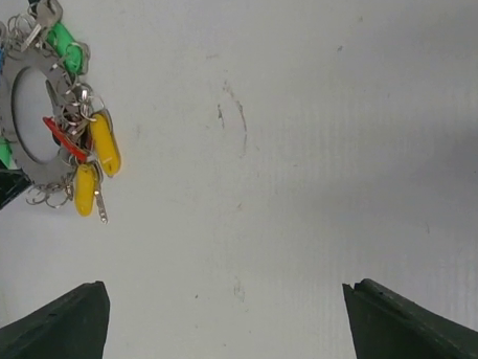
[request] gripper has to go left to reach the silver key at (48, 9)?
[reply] Yes
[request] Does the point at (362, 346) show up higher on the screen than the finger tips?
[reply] No.
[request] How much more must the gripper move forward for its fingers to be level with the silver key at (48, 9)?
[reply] Roughly 293 millimeters.
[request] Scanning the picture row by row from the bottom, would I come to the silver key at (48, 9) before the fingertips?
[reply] No.
